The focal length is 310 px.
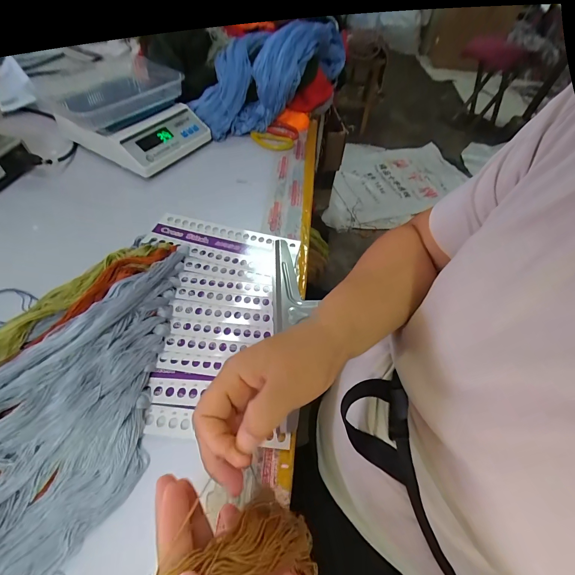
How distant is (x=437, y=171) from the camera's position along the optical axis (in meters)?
1.707

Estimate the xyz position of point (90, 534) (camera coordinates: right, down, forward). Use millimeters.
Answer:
(-180, 225, 280)

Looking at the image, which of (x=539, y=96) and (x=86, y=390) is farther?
(x=539, y=96)

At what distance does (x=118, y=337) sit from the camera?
0.360 meters

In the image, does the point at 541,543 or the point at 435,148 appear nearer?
the point at 541,543

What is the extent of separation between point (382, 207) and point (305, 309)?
1258mm

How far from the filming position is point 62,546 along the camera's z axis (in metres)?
0.272

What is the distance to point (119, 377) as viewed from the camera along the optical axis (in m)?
0.339

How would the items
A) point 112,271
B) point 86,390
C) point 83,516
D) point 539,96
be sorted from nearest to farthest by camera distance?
point 83,516, point 86,390, point 112,271, point 539,96

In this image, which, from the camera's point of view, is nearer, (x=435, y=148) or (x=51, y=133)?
(x=51, y=133)

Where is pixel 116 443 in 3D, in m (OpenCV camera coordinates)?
(-0.175, 0.160, 0.313)

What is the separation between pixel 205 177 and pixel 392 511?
67.3 cm

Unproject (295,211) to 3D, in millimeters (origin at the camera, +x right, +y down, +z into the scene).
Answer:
(15, -141, 570)

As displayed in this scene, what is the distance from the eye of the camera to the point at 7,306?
41.1 centimetres

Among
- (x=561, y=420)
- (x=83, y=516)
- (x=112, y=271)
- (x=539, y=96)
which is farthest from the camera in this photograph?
(x=539, y=96)

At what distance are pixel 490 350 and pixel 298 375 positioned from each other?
0.421 feet

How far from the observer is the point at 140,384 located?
34.7cm

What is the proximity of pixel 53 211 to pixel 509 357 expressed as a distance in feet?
2.242

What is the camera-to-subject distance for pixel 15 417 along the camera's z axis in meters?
0.302

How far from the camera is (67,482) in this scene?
294mm

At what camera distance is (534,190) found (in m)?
0.211

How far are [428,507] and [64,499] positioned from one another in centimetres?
33.0

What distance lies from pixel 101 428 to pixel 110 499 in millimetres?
66
